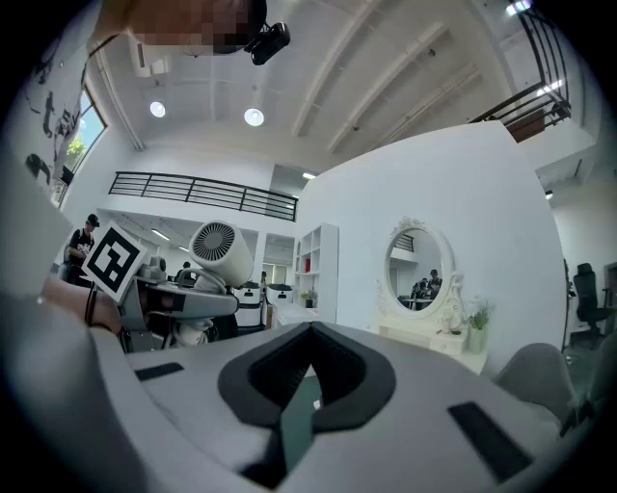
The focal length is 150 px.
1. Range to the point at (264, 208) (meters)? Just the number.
3.93
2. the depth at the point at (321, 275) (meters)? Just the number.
1.71
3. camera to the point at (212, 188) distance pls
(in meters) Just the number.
3.64
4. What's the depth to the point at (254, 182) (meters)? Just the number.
4.26
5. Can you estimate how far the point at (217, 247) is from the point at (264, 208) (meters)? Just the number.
4.09
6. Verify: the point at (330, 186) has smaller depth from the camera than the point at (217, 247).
nope
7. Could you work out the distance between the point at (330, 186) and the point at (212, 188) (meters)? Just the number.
3.53
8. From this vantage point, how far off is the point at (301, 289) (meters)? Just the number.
2.28
